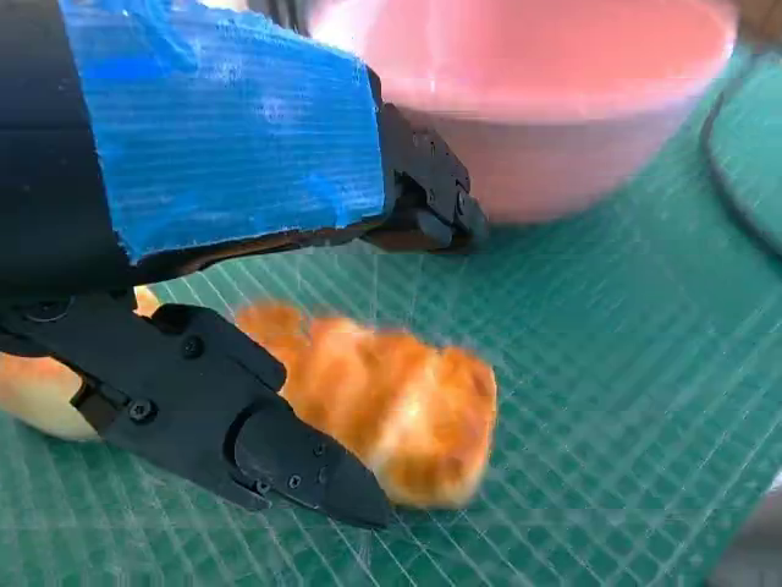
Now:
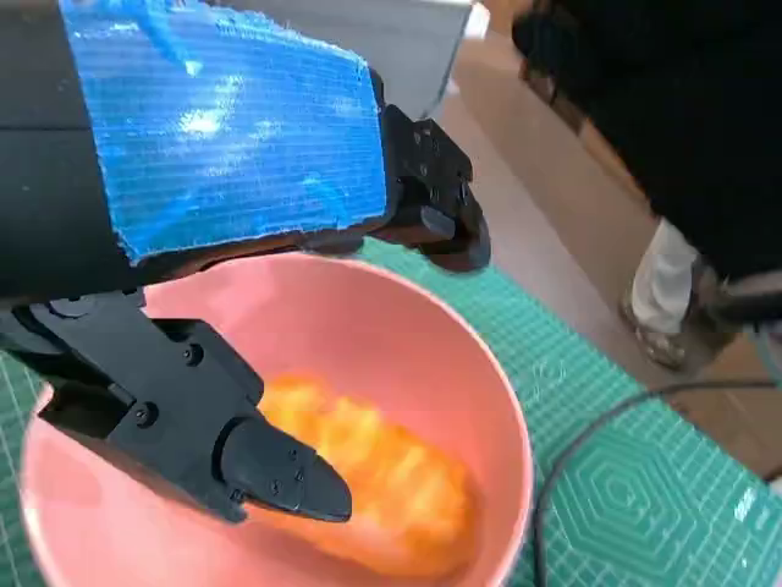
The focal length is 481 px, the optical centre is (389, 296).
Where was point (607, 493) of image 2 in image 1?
[774, 126]
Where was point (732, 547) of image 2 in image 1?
out of view
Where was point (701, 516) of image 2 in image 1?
out of view
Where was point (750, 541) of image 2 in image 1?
out of view
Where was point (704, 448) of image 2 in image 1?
out of view
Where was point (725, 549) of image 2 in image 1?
out of view
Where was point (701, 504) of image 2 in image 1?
out of view
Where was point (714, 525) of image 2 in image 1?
out of view
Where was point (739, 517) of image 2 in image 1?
out of view
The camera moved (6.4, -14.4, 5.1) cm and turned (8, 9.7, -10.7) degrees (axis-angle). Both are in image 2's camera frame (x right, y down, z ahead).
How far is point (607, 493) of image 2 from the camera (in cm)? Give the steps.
Same point in image 1: (774, 126)
Lens distortion: small
Corrected for the turn = (774, 126) rotated by (-8, -9.7, 10.7) degrees = (663, 269)
Disparity in y = 269 - 493 = -224 px
Pixels from centre = 269 - 296 = -27 px
Depth = (focal length * move down - pixels from centre * move ahead) / disparity = (481 * (-14.4) - (-27) * 5.1) / (-224) = (-6926.4 - (-137.7)) / (-224) = -6788.7 / (-224) = 30.3 cm
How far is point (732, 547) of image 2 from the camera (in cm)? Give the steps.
Same point in image 1: out of view, so can't triangulate
Depth by eye ~ 28.7 cm
